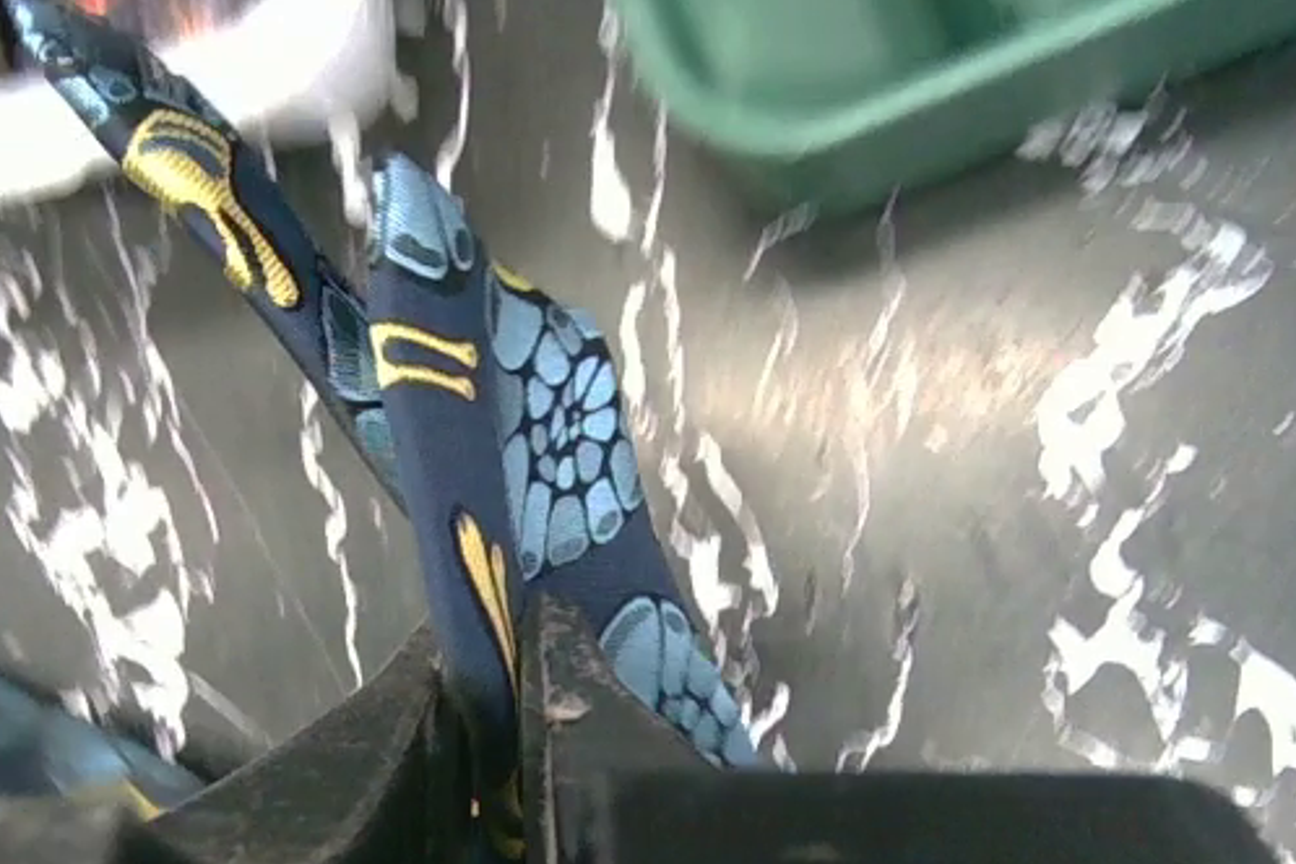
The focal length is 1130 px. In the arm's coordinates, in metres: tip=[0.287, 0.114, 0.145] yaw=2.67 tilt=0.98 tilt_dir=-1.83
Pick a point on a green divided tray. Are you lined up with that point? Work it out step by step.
Green divided tray: pixel (888, 3)
Where the gripper would land if it went straight down: (676, 593)
Error right in the image ~ 0.053 m
Error up in the image ~ 0.140 m
Image right, in the arm's axes = (cos(yaw), sin(yaw)) = (cos(2.67), sin(2.67)) = (-0.891, 0.454)
Image up, in the arm's axes = (-sin(yaw), cos(yaw)) = (-0.454, -0.891)
Move = error right * image right + error up * image up = 0.053 * (-0.891, 0.454) + 0.140 * (-0.454, -0.891) = (-0.111, -0.101) m
Goal = tip + move = (0.287, 0.114) + (-0.111, -0.101) = (0.176, 0.013) m
Distance to move = sqrt((-0.111)**2 + (-0.101)**2) = 0.150 m
Lined up (within 0.02 m)? 0.150 >= 0.02, so no
